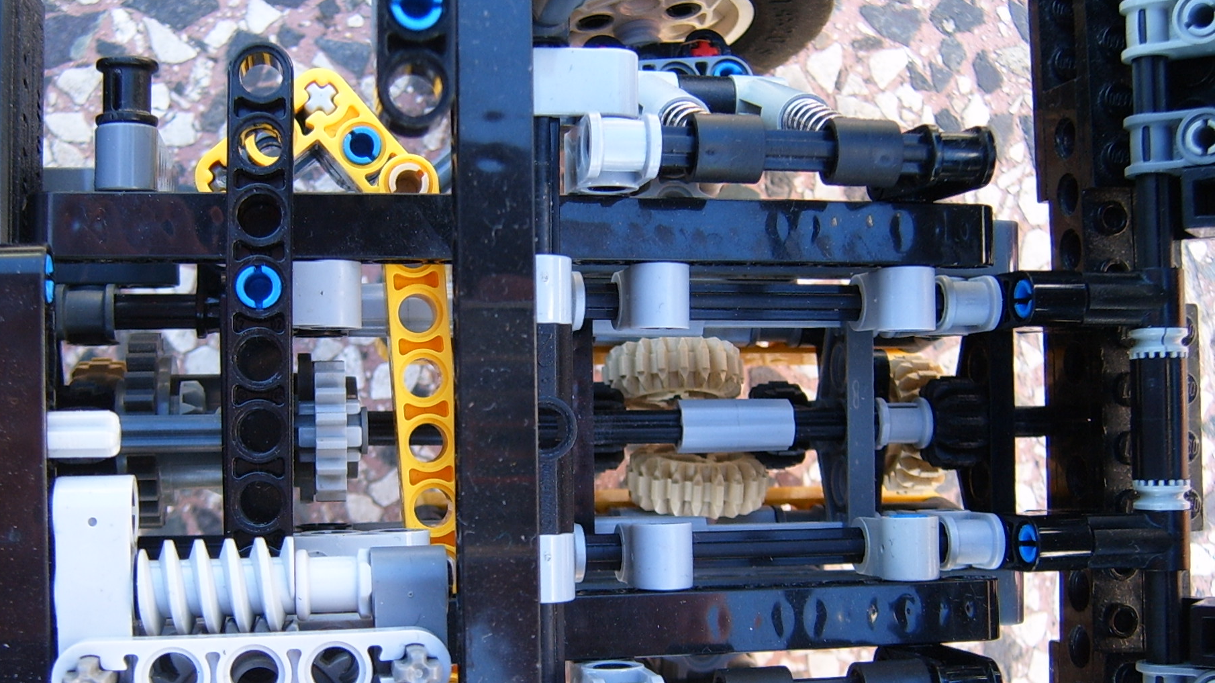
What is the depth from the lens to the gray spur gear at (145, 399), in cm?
19.8
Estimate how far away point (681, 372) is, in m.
0.228
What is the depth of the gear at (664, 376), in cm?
23.2
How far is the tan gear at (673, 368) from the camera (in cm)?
23.2
